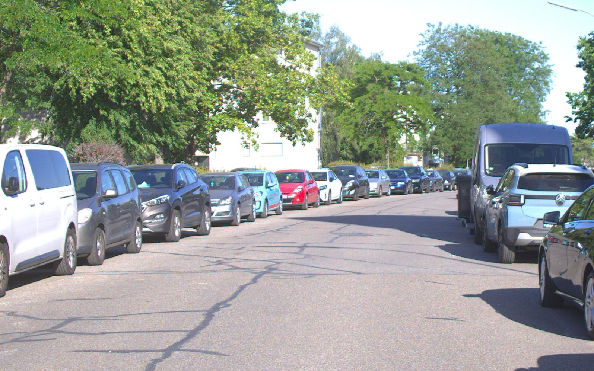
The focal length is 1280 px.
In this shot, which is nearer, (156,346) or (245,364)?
(245,364)

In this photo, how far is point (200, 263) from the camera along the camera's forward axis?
19741 mm

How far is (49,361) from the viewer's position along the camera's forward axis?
32.8ft

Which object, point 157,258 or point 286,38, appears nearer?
point 157,258

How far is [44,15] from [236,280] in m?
20.0

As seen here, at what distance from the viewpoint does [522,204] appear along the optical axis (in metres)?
19.9

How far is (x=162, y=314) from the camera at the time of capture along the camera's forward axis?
1303 centimetres

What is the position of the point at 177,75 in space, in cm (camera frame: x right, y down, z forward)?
(-516, -471, 5499)

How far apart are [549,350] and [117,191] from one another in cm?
1153

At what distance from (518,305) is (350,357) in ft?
14.7

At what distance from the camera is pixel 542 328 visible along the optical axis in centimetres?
1213

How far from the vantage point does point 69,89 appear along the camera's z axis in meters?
54.2

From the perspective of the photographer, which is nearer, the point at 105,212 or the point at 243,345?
the point at 243,345

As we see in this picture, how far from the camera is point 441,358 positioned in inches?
394

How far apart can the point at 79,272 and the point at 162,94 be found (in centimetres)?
3530

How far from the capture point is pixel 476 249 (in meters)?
22.7

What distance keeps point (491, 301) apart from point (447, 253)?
733 cm

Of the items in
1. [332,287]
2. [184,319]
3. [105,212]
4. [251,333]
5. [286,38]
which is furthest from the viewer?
[286,38]

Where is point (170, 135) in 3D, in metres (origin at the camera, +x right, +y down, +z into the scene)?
(-5.70, -2.23, 57.37)

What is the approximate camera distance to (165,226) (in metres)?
25.9

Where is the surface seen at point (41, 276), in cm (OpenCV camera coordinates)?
(-364, 129, 1821)

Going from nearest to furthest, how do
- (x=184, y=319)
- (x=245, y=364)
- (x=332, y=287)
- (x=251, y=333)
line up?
(x=245, y=364), (x=251, y=333), (x=184, y=319), (x=332, y=287)

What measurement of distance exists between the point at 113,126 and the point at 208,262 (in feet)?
116
